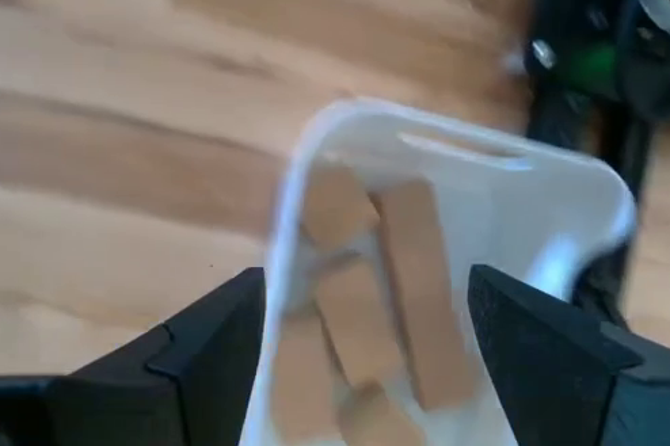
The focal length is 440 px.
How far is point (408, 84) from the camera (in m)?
0.24
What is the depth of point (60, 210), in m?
0.20
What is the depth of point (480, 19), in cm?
24.9
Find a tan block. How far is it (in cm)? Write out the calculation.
Position in the image: (358, 324)
Opposite edges: (336, 264), (380, 381)
Span in pixels = √((380 − 336)² + (381 − 264)²) = 125 px
Real span ≈ 6.9 cm
Distance = focal length × real span / span in pixels = 440 × 6.9 / 125 = 24.3 cm
